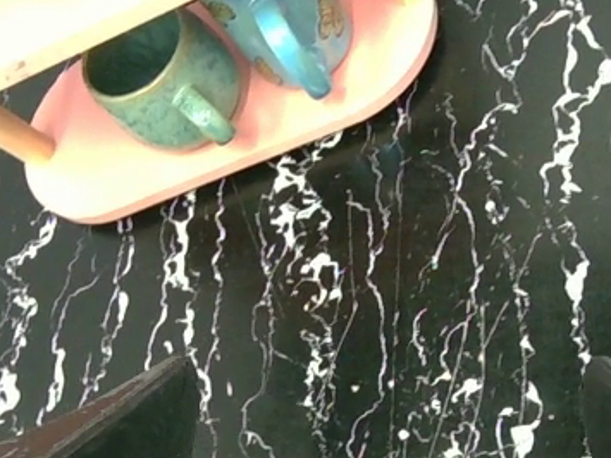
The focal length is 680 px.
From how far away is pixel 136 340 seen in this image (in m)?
0.568

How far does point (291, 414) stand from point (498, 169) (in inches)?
9.16

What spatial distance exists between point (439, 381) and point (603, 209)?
162 mm

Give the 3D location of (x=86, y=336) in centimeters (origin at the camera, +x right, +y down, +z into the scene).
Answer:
(-18.3, 9.2, 59.1)

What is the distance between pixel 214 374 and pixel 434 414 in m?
0.178

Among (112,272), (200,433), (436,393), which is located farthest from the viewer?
(112,272)

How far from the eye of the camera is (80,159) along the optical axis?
0.631m

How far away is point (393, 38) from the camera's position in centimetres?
53.3

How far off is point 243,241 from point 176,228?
0.228 ft

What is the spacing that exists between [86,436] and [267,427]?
40.1cm

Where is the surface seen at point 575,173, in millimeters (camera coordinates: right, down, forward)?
(190, -40, 459)

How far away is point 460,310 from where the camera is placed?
45.8cm

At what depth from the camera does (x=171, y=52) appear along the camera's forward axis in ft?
1.801

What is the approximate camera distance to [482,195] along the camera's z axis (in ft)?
1.587

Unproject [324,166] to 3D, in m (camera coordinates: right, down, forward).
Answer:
(0.017, -0.050, 0.553)

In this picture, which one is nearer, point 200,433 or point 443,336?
point 443,336

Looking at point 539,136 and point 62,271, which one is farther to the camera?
point 62,271

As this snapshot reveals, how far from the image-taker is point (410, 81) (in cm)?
53.0

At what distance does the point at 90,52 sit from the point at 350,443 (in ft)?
1.146

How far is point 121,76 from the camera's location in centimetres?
54.5

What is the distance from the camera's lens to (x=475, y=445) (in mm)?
419

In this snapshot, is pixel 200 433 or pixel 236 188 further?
pixel 236 188

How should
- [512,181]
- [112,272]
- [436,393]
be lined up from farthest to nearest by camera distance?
[112,272] → [512,181] → [436,393]
